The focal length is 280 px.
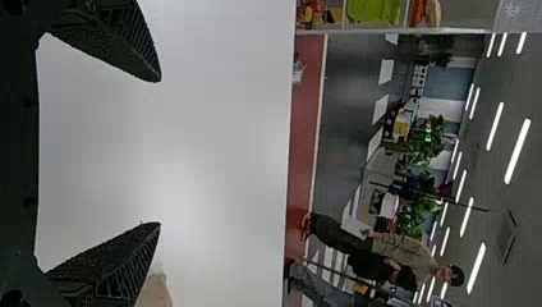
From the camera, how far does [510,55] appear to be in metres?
6.069

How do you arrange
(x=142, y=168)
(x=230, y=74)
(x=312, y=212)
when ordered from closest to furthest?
(x=142, y=168) < (x=230, y=74) < (x=312, y=212)

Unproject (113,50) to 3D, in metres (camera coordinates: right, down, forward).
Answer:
(-0.085, -0.054, 0.147)

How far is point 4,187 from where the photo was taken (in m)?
0.078

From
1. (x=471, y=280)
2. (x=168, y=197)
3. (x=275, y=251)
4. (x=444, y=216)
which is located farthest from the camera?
(x=444, y=216)

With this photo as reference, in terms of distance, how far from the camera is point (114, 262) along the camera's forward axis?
0.135 metres

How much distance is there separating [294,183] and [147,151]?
2766 mm

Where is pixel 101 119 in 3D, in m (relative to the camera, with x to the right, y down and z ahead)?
(-0.168, -0.032, 0.272)

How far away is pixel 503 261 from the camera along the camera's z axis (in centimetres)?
435.7

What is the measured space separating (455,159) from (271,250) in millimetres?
9151

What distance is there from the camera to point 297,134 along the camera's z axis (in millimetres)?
2862

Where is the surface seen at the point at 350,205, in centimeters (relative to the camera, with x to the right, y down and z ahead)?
(162.0, 107.9, 562.7)

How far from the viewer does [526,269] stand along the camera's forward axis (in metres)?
3.647

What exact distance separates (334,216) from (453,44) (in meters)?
6.668

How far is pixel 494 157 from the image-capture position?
18.968 ft

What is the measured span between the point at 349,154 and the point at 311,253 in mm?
1812

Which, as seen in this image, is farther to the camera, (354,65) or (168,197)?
(354,65)

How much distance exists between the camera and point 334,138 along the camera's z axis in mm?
3896

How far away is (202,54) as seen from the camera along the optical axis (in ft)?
1.212

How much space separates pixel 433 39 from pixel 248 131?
9.371 meters

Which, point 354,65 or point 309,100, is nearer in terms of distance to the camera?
point 309,100

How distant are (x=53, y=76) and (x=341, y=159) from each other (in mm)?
4404

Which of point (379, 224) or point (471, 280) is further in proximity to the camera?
point (379, 224)
